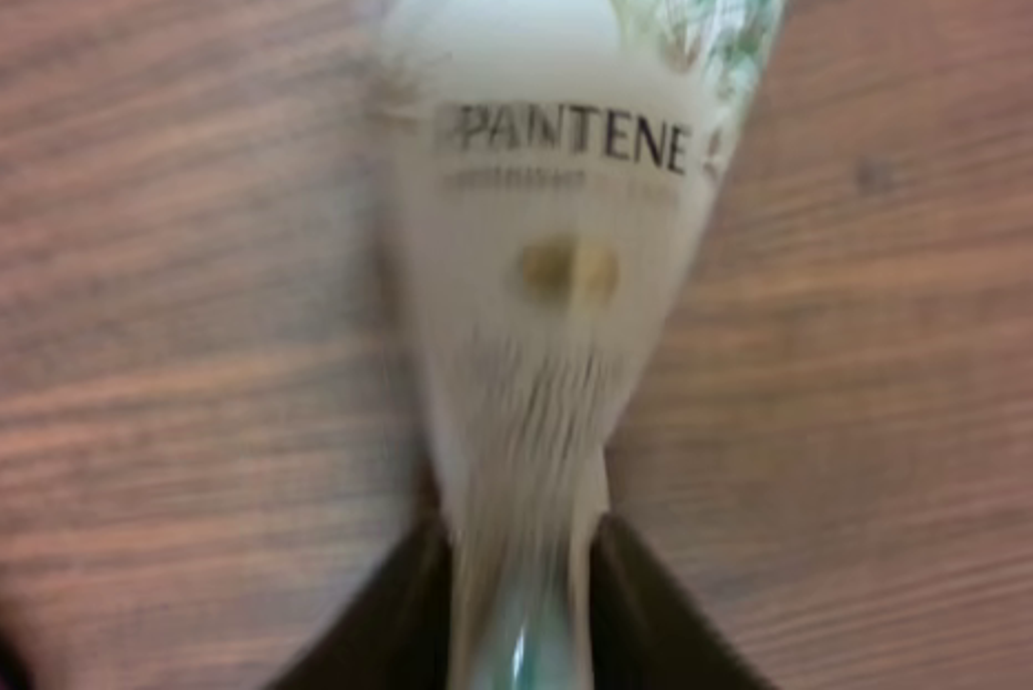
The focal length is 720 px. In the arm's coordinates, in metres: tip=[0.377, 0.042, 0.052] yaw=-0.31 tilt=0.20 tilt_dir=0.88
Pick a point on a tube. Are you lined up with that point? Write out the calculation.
Tube: pixel (557, 225)
Spot straight below the gripper: (515, 551)
Gap right in the picture: about 0.009 m
Gap up in the picture: about 0.037 m
Picture right, in the arm's axes = (cos(yaw), sin(yaw)) = (cos(-0.31), sin(-0.31)) = (0.952, -0.305)
Picture up, in the arm's axes = (-sin(yaw), cos(yaw)) = (0.305, 0.952)
Move = gap right * picture right + gap up * picture up = 0.009 * (0.952, -0.305) + 0.037 * (0.305, 0.952) = (0.020, 0.032) m
Goal = tip + move = (0.377, 0.042) + (0.020, 0.032) = (0.397, 0.074) m
Distance to move = sqrt(0.020^2 + 0.032^2) = 0.038 m
Lined up (within 0.02 m)? 0.038 >= 0.02, so no
